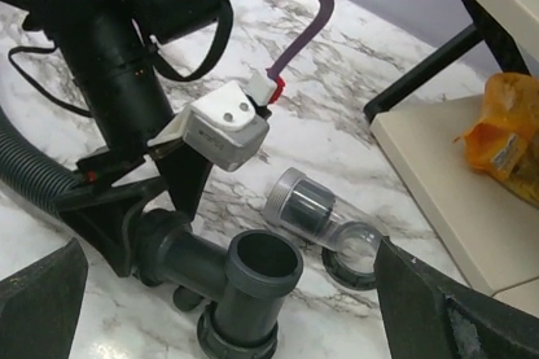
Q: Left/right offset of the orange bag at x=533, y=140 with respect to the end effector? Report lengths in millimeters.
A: Right by 284mm.
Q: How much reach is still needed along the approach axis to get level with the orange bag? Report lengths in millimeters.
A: Approximately 272mm.
